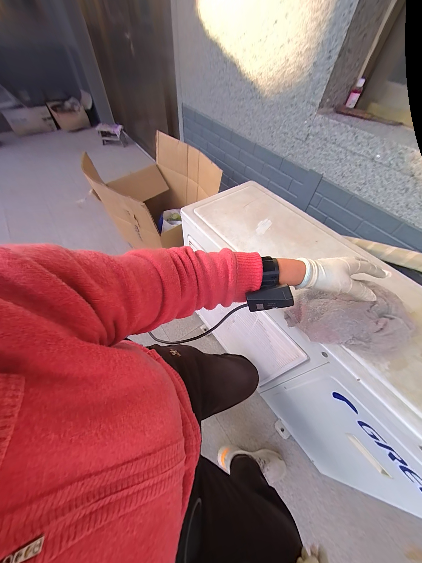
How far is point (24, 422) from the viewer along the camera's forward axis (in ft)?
0.40

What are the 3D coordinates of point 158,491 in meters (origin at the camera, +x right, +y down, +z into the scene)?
(-0.053, 0.212, 0.199)

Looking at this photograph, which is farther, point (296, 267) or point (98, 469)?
point (296, 267)

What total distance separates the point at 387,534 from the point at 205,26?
2021 millimetres

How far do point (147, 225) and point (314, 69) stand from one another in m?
0.74

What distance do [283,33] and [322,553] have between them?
4.326 feet

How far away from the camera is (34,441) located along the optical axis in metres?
0.12

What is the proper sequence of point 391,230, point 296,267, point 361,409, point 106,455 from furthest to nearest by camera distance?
point 391,230 > point 361,409 > point 296,267 > point 106,455

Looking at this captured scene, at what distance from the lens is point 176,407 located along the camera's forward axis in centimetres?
26.2

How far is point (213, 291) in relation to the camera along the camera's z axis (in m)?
0.32

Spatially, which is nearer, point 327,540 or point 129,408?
point 129,408

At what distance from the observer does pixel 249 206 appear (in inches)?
26.53

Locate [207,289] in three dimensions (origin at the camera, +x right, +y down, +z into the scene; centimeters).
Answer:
(-0.5, 1.3, 31.2)

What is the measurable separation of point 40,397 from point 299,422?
2.842 ft

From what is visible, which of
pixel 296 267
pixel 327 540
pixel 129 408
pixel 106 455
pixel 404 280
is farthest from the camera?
pixel 327 540

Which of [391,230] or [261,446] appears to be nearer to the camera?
[391,230]

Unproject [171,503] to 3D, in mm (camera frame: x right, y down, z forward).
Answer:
(-43, 241, 214)

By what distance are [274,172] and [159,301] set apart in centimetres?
90.0

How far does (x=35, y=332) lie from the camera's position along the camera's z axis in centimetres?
12.7

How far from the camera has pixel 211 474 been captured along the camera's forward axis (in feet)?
1.43

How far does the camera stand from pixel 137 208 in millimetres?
715

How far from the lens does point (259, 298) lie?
1.010 ft

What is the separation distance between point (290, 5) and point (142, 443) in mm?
1118
